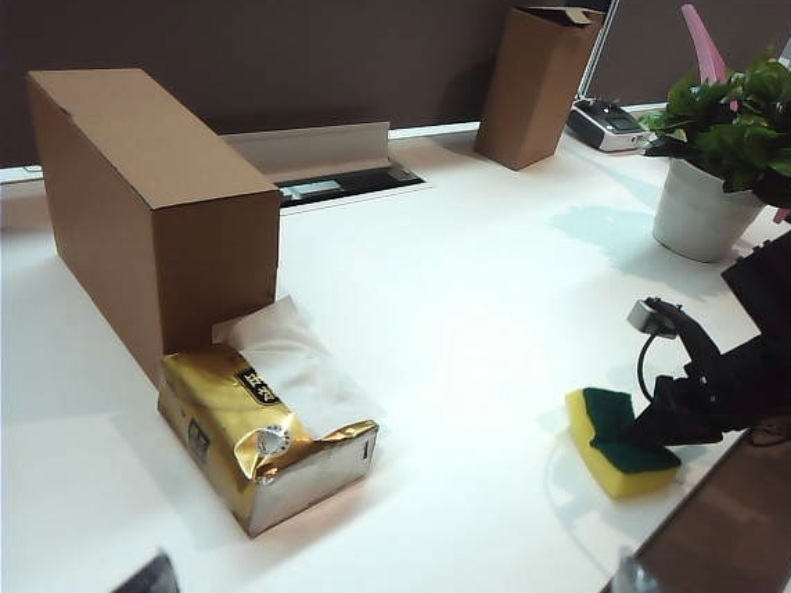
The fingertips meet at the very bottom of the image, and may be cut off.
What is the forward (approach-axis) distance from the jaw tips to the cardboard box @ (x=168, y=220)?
12.6 inches
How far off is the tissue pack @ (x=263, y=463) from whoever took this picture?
15.9 inches
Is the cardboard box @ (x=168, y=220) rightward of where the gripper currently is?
nope
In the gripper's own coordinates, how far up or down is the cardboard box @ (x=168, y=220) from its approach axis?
2.2 inches down
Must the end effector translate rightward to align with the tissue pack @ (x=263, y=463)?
nope
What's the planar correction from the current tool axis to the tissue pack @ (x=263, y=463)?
4.6 inches left and 7.6 inches down
